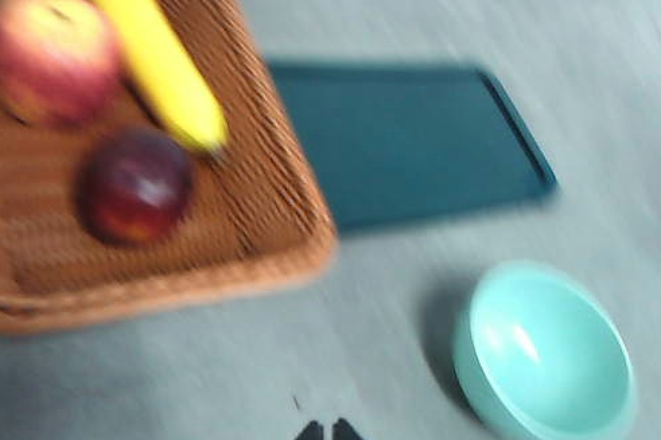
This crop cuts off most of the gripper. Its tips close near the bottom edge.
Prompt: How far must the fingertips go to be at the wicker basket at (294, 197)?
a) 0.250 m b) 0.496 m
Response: a

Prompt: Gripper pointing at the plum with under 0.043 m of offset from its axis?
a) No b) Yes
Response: a

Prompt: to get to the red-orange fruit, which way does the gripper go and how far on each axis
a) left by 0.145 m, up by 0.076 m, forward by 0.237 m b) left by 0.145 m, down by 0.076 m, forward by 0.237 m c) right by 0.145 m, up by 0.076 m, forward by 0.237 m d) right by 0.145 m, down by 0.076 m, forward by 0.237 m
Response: a

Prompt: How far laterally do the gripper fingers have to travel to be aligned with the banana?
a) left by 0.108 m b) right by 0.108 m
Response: a

